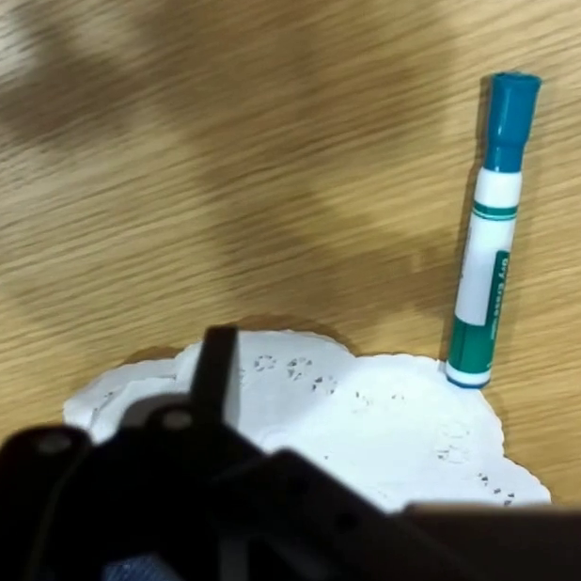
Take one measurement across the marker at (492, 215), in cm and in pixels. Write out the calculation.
Actual size ≈ 12.9 cm
Edge pixels: (464, 386), (517, 72)
Size in the image = sqrt((517 - 464)^2 + (386 - 72)^2) = 318 px
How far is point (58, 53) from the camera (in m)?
0.268
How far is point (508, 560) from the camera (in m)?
0.086
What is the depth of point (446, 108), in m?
0.261
